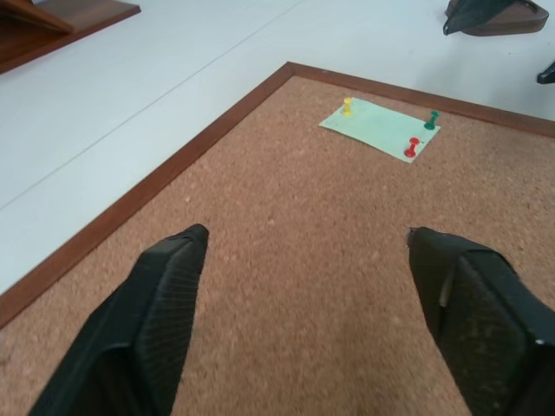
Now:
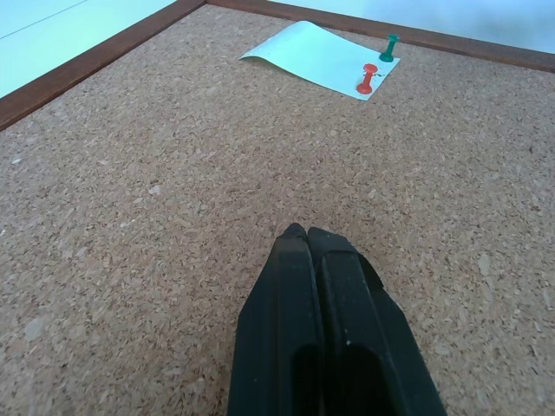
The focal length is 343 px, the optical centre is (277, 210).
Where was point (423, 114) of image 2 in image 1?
[451, 175]
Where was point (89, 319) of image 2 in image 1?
[244, 294]
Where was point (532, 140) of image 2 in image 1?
[532, 198]
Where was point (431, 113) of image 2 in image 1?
[457, 174]
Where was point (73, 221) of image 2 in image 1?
[226, 239]
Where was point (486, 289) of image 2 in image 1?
hidden
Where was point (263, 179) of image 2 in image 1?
[337, 219]
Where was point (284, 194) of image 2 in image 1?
[351, 229]
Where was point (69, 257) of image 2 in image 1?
[228, 260]
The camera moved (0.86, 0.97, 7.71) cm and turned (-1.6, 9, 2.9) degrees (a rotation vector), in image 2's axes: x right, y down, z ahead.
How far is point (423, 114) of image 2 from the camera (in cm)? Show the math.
Same point in image 1: (451, 175)
Lens distortion: small
With the camera's turn undone = (451, 175) rotated by (1.6, -9, -2.9) degrees = (386, 161)
Shift in y = 161 − 114 = 47 px
Pixels from centre = 161 − 210 = -49 px
Depth = (focal length × move down − pixels from centre × move ahead) / shift = (343 × 0.97 − (-49) × 7.71) / 47 = (332.71 − (-377.79)) / 47 = 710.5 / 47 = 15.1 cm
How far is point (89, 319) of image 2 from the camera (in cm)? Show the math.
Same point in image 1: (244, 294)
Lens distortion: small
With the camera's turn undone = (244, 294) rotated by (1.6, -9, -2.9) degrees = (193, 289)
Shift in x = 193 − 89 = 104 px
Pixels from centre = 193 − 277 = -84 px
Depth = (focal length × move right − pixels from centre × move ahead) / shift = (343 × 0.86 − (-84) × 7.71) / 104 = (294.98 − (-647.64)) / 104 = 942.62 / 104 = 9.1 cm
